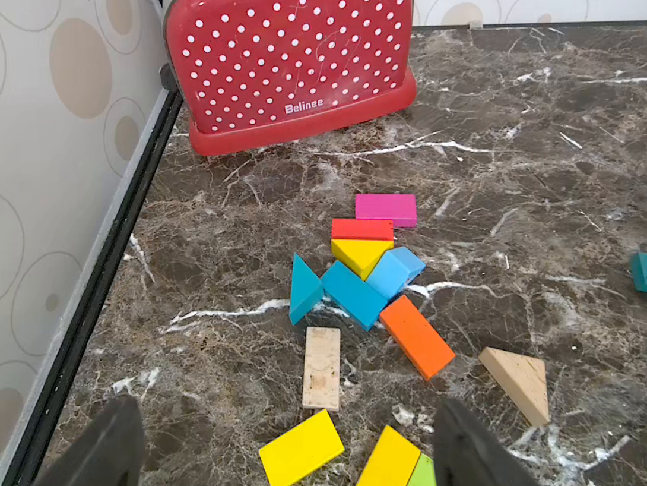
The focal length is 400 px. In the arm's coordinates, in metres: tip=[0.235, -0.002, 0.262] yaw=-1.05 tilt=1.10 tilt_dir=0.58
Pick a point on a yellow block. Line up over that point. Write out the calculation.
Yellow block: pixel (308, 446)
Where the gripper would land: (326, 476)
Error right in the image ~ -0.012 m
Error up in the image ~ 0.018 m
Image right, in the arm's axes = (cos(yaw), sin(yaw)) = (cos(-1.05), sin(-1.05)) = (0.498, -0.867)
Image up, in the arm's axes = (-sin(yaw), cos(yaw)) = (0.867, 0.498)
Move = error right * image right + error up * image up = -0.012 * (0.498, -0.867) + 0.018 * (0.867, 0.498) = (0.010, 0.019) m
New position = tip + move = (0.235, -0.002) + (0.010, 0.019) = (0.245, 0.017) m
Length of the move = sqrt(0.010**2 + 0.019**2) = 0.021 m
Lined up before moving (within 0.02 m)? 0.021 >= 0.02, so no
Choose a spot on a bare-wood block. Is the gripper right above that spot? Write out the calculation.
Bare-wood block: pixel (320, 357)
Where the gripper would land: (326, 476)
Error right in the image ~ 0.001 m
Error up in the image ~ 0.079 m
Image right, in the arm's axes = (cos(yaw), sin(yaw)) = (cos(-1.05), sin(-1.05)) = (0.498, -0.867)
Image up, in the arm's axes = (-sin(yaw), cos(yaw)) = (0.867, 0.498)
Move = error right * image right + error up * image up = 0.001 * (0.498, -0.867) + 0.079 * (0.867, 0.498) = (0.069, 0.038) m
New position = tip + move = (0.235, -0.002) + (0.069, 0.038) = (0.304, 0.036) m
Length of the move = sqrt(0.069**2 + 0.038**2) = 0.079 m
Lined up (within 0.02 m)? 0.079 >= 0.02, so no
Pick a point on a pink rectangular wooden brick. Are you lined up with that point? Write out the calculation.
Pink rectangular wooden brick: pixel (376, 206)
Where the gripper would land: (326, 476)
Error right in the image ~ 0.066 m
Error up in the image ~ 0.214 m
Image right, in the arm's axes = (cos(yaw), sin(yaw)) = (cos(-1.05), sin(-1.05)) = (0.498, -0.867)
Image up, in the arm's axes = (-sin(yaw), cos(yaw)) = (0.867, 0.498)
Move = error right * image right + error up * image up = 0.066 * (0.498, -0.867) + 0.214 * (0.867, 0.498) = (0.218, 0.049) m
New position = tip + move = (0.235, -0.002) + (0.218, 0.049) = (0.453, 0.047) m
Length of the move = sqrt(0.218**2 + 0.049**2) = 0.223 m
Lined up (within 0.02 m)? 0.223 >= 0.02, so no
